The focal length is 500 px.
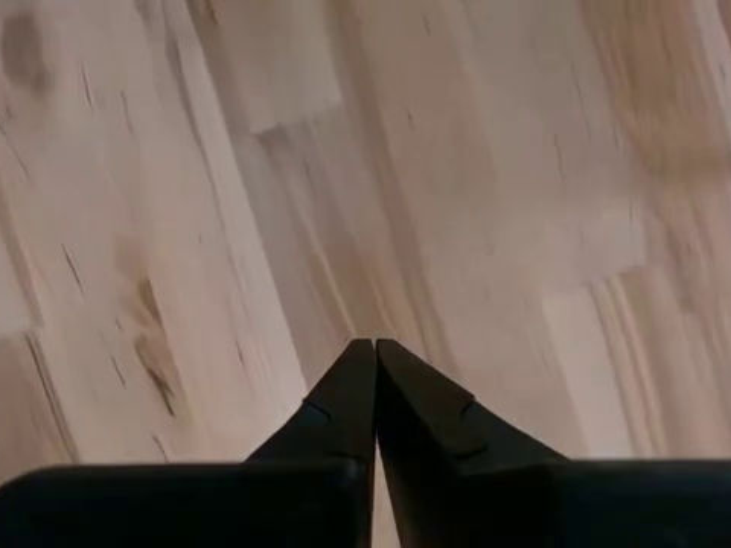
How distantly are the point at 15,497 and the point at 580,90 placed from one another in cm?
19.3

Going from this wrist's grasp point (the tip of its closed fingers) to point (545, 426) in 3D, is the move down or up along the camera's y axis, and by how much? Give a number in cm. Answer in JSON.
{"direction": "down", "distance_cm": 3.5}

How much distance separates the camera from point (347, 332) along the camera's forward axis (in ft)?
0.58

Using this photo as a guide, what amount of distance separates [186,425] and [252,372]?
32 millimetres

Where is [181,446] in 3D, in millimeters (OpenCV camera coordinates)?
(-67, 63, 176)

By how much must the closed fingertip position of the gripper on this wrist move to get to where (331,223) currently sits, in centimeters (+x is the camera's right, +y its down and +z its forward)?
(-1.6, -3.7, 6.7)

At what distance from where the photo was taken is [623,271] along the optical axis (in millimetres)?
178

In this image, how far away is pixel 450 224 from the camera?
0.18 meters

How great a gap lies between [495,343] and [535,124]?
0.08 m

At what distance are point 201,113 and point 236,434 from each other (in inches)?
4.64

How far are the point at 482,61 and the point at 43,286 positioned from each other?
18.0 centimetres

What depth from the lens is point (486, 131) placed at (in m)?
0.18

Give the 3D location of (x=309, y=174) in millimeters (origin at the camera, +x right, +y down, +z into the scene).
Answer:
(-20, -36, 176)

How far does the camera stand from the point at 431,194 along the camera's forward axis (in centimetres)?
17.7

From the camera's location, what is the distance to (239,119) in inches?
6.94

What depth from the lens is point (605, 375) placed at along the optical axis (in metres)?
0.18

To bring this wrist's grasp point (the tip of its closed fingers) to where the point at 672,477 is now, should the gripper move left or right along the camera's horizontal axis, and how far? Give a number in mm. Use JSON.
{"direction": "right", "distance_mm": 19}

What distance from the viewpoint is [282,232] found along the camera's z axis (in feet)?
0.58

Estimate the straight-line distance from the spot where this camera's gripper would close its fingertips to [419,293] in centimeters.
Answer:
7.0

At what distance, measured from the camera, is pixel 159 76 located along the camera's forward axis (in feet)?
0.58

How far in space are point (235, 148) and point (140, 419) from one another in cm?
10.5

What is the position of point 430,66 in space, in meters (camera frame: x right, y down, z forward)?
(0.023, -0.074, 0.177)
